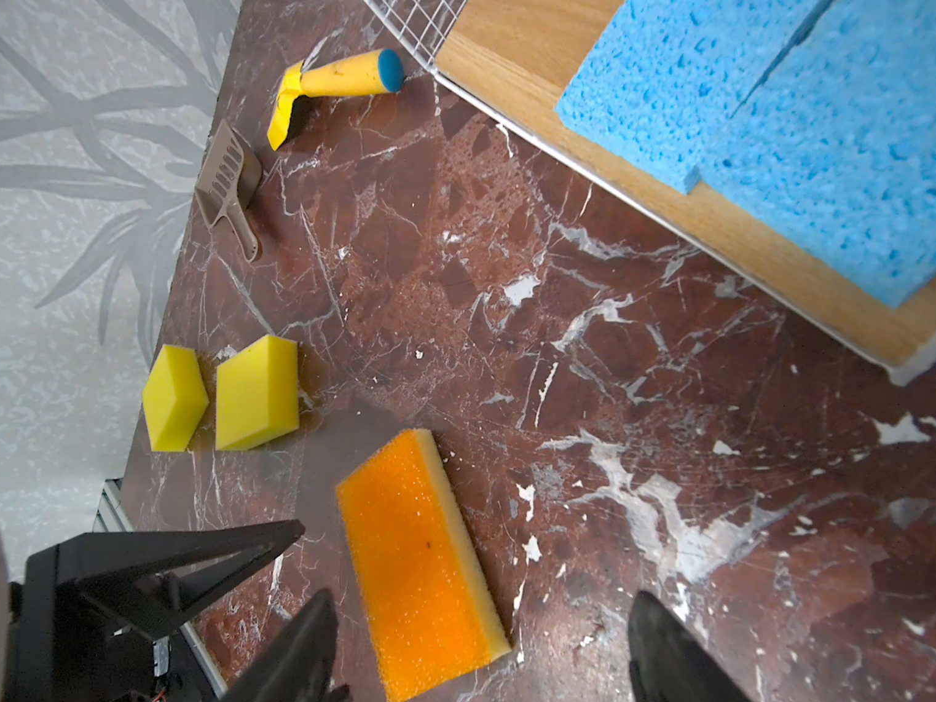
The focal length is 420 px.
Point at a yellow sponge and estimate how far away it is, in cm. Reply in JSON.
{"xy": [174, 390], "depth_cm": 42.2}
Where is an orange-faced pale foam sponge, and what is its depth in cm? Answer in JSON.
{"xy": [437, 631], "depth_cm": 20.3}
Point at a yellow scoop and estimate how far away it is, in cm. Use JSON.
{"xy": [371, 72], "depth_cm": 30.2}
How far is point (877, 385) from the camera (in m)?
0.138
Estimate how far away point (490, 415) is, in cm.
22.7
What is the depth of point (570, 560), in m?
0.189
